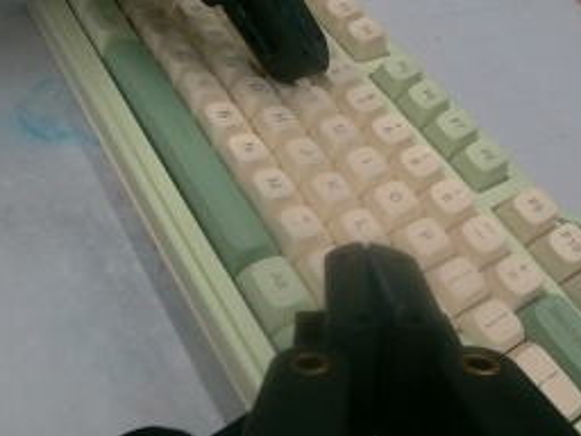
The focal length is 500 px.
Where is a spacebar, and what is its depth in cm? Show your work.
Position in the image: (232, 225)
Edges: (165, 165), (206, 140)
Size in pixels = sqrt((206 - 165)**2 + (165 - 140)**2) = 48 px
Real size ~ 1.7 cm
Distance = focal length * real size / size in pixels = 500 * 1.7 / 48 = 17.7 cm
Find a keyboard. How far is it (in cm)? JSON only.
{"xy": [275, 171], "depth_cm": 17.8}
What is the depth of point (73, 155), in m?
0.20
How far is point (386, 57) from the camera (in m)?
0.23
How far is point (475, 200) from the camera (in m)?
0.20
